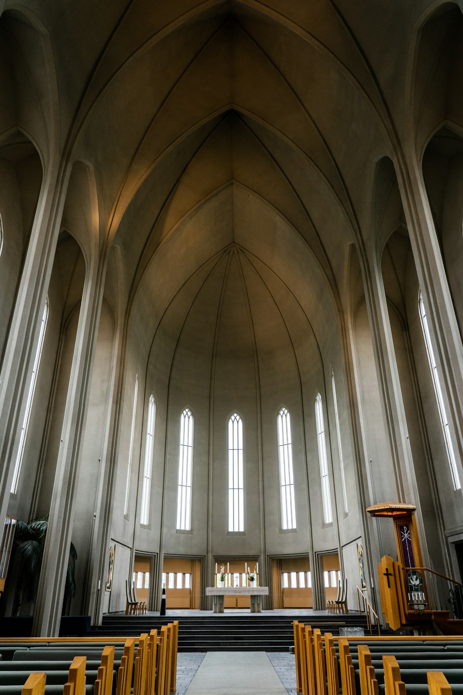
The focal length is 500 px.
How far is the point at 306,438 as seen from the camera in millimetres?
21906

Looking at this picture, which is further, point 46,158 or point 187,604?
point 187,604

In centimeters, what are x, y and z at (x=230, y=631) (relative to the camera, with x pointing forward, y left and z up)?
(1241, 3, -708)

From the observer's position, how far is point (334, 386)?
757 inches

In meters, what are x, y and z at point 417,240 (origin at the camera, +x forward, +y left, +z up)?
(10.19, -3.82, 2.20)

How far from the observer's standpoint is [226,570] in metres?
21.6

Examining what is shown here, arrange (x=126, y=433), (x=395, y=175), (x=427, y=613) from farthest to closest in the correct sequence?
1. (x=126, y=433)
2. (x=395, y=175)
3. (x=427, y=613)

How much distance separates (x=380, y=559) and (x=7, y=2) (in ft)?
50.5

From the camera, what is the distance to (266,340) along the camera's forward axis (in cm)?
2419

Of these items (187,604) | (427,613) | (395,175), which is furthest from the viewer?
(187,604)

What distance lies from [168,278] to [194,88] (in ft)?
24.6

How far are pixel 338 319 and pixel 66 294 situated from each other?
9581mm

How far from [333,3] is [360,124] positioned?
286 cm

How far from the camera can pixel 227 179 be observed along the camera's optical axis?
19062 mm

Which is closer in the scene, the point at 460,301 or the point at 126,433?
the point at 460,301

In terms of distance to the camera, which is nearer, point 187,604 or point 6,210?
point 6,210

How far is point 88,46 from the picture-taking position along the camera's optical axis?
37.4 ft

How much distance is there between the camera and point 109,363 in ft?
58.0

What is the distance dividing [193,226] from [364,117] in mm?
8485

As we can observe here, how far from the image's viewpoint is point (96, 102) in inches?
467

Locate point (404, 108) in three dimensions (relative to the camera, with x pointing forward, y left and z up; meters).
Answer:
(11.16, -3.88, 5.37)

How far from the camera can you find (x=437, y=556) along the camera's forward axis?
14.4 m

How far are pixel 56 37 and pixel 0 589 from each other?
11.0 metres
